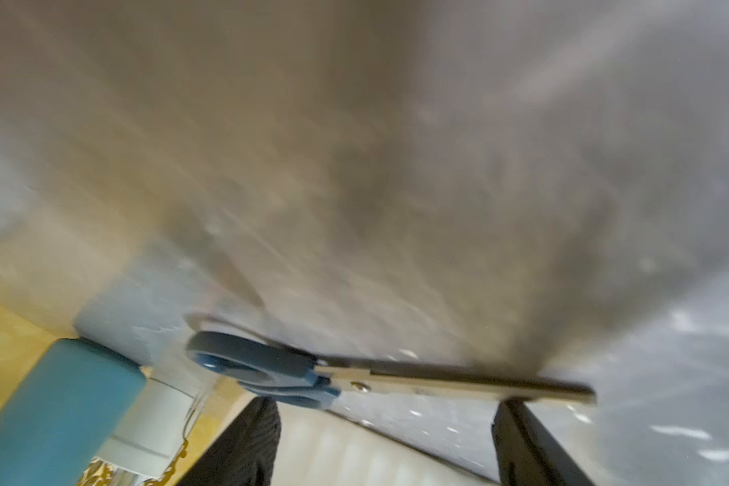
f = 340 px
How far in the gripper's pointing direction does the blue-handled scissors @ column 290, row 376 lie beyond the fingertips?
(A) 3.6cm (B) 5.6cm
A
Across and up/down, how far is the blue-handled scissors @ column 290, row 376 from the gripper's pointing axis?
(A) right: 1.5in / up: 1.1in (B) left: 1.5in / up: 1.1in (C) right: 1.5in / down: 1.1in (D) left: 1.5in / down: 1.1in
D
